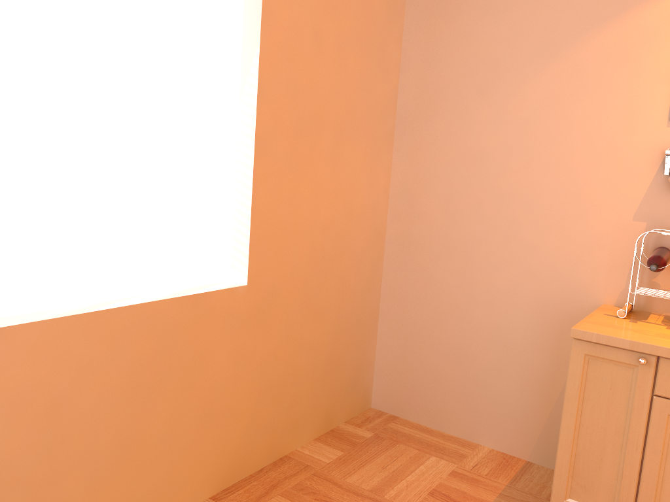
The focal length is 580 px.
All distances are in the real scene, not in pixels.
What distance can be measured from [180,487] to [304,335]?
888mm

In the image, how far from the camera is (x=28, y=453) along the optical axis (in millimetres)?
1765

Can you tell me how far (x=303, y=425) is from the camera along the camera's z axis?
2954 millimetres

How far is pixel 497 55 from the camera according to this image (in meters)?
2.92

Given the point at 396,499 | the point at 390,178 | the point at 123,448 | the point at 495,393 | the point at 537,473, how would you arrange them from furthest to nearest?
the point at 390,178, the point at 495,393, the point at 537,473, the point at 396,499, the point at 123,448

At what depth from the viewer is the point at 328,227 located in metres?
2.88

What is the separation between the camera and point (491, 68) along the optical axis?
9.66ft

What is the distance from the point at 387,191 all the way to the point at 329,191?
22.5 inches

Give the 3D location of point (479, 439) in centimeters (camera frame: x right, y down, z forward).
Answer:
(78, 102, 313)

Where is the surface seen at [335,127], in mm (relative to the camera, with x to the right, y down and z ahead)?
(2, -602, 2817)

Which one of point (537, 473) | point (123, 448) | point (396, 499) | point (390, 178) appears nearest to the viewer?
point (123, 448)

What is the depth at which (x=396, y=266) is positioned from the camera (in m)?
3.34

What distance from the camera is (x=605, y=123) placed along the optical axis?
2.66 metres

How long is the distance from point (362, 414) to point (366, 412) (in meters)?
0.04

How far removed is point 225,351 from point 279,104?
107 centimetres

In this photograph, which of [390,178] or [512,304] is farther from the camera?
[390,178]

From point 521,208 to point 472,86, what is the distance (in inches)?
26.9

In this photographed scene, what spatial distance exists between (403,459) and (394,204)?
4.51 feet

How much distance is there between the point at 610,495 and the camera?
2204 millimetres

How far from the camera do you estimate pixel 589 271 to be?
274 cm

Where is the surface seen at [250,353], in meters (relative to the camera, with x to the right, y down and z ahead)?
(-0.37, 0.45, 2.54)

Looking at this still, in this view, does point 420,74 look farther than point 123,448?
Yes
